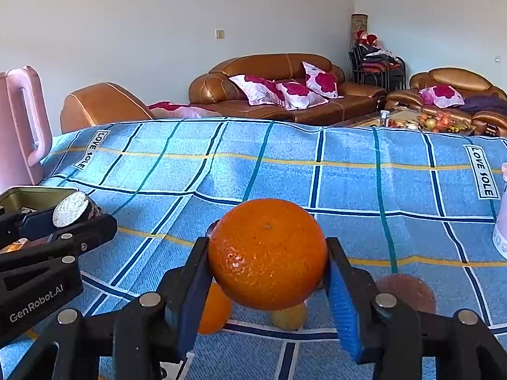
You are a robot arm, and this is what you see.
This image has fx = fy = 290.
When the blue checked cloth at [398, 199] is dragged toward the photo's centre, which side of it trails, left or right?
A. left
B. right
B
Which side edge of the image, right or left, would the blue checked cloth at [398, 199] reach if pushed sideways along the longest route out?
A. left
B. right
A
